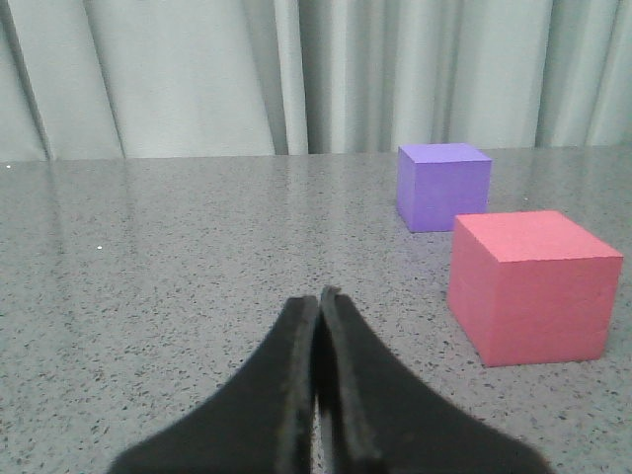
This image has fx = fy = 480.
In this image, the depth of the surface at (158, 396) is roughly 9.0in.
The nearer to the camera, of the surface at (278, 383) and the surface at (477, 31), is the surface at (278, 383).
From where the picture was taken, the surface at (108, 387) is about 9.2in away.
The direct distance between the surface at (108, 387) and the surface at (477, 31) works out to 23.0in.
